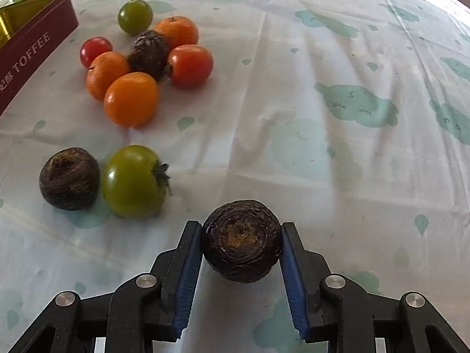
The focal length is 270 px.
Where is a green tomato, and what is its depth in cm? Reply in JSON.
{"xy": [135, 180], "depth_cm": 12.2}
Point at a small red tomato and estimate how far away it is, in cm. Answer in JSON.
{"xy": [95, 46], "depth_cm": 19.7}
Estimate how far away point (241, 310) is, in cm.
11.8
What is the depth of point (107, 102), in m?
0.158
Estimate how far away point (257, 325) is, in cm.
11.4
